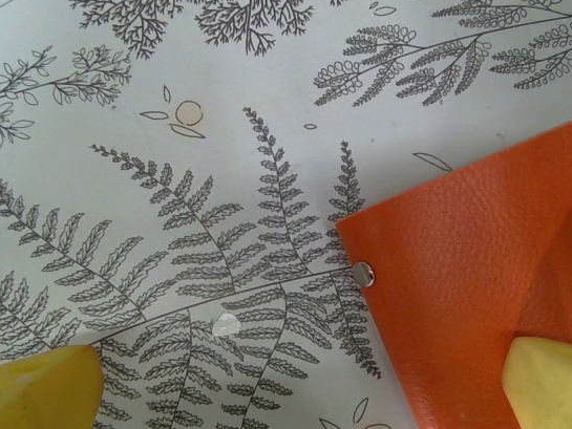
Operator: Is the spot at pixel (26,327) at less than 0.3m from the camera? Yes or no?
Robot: Yes
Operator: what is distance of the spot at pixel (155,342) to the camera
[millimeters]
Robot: I'd say 107mm.
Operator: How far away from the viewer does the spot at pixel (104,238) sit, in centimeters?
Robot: That's 11.1cm.
